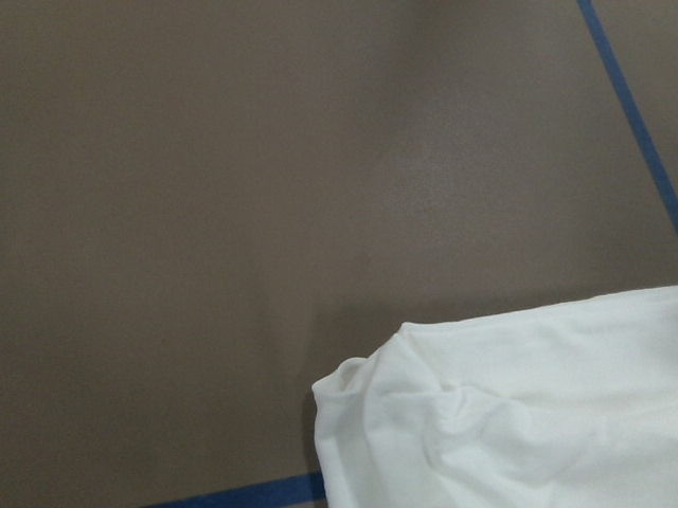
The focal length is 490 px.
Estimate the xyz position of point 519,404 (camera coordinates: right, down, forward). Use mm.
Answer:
(75, 61, 204)

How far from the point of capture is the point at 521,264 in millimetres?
236

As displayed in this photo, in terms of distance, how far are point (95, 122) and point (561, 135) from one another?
23.7 cm

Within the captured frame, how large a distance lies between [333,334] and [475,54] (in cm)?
17.8

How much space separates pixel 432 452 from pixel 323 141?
0.489 ft

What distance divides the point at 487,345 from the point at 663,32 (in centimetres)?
24.4

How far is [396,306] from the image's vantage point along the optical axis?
0.723 ft

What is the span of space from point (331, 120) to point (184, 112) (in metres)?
0.07

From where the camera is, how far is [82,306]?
20.1 centimetres

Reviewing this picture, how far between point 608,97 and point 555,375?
16.9 centimetres

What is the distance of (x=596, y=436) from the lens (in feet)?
0.66

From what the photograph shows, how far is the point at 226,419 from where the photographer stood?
19.5 centimetres

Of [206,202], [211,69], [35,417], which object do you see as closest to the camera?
[35,417]

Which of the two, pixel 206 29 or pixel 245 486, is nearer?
pixel 245 486

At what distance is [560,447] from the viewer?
0.652ft

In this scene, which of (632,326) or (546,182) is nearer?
(632,326)

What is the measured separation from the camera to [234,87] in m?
0.25

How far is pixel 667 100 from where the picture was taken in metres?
0.29

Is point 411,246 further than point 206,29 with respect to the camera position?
No

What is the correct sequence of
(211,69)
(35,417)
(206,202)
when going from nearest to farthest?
(35,417)
(206,202)
(211,69)

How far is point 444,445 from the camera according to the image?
193mm

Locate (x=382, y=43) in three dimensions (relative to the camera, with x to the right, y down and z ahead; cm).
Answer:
(2.4, -11.6, 26.8)

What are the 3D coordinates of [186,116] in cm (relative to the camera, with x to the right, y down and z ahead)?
(-7.3, -6.7, 23.7)
